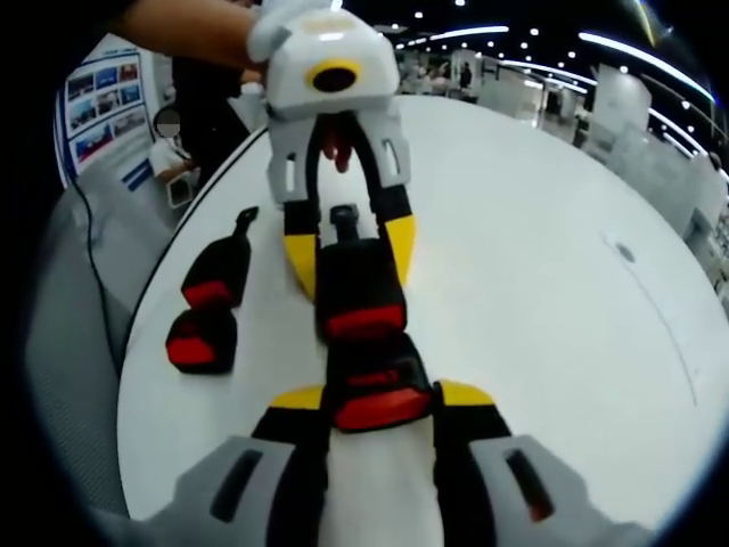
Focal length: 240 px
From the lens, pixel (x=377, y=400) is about 10 centimeters away.
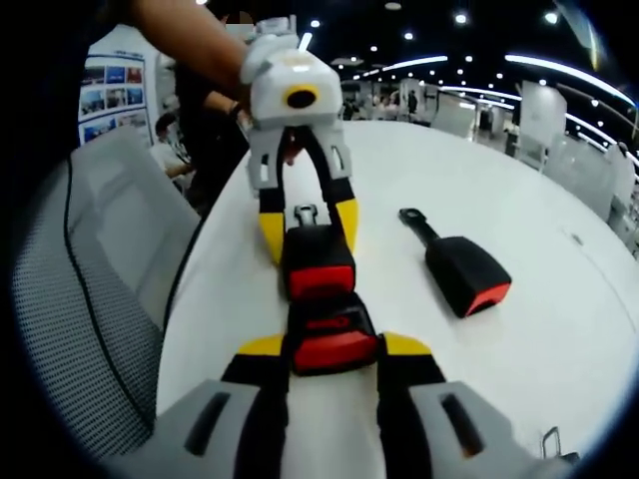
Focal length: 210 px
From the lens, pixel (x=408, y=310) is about 14 centimeters away.
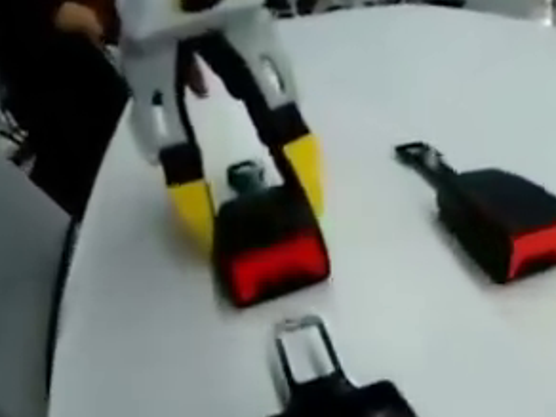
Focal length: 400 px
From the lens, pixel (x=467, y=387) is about 13 centimeters away.
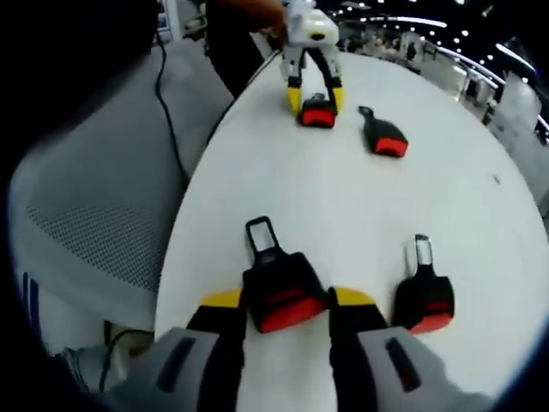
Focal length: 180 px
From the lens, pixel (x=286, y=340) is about 11 centimeters away.
